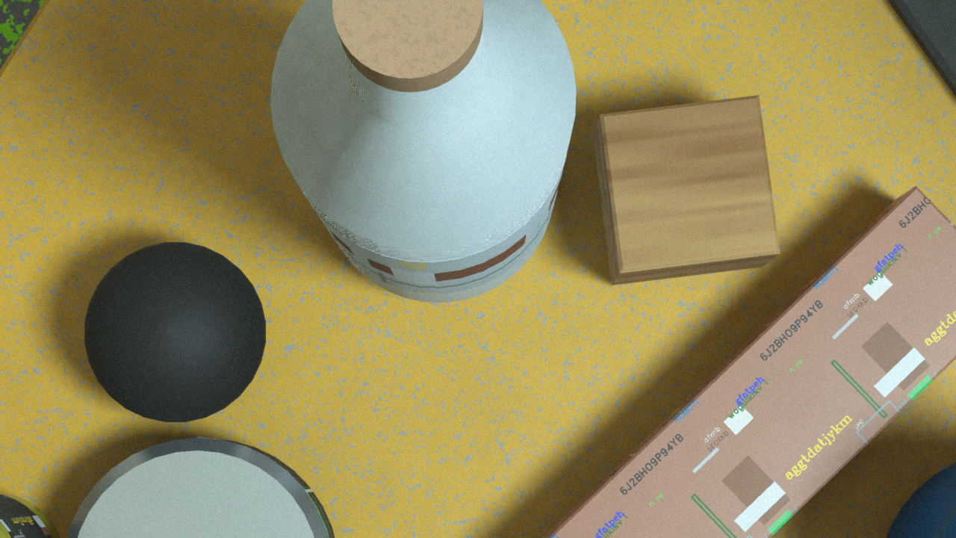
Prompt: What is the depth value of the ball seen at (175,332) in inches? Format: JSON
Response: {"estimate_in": 27.5}

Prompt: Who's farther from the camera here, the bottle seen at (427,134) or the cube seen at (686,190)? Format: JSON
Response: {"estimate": "cube"}

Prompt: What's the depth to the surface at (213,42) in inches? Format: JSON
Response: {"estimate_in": 30.1}

